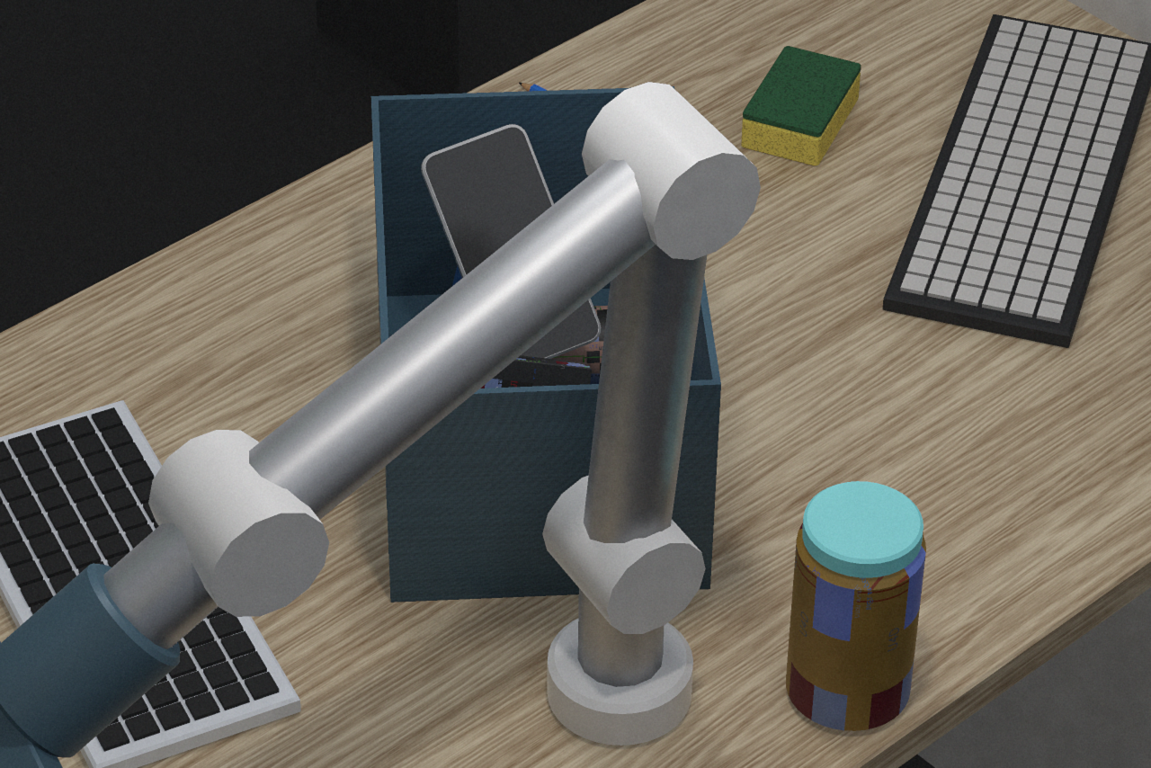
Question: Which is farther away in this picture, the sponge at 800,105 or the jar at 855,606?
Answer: The sponge lies farther out.

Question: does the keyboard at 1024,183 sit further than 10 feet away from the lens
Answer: no

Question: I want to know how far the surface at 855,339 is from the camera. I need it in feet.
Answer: Approximately 7.4 feet.

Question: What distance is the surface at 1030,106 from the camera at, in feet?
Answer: Its depth is about 8.0 feet.

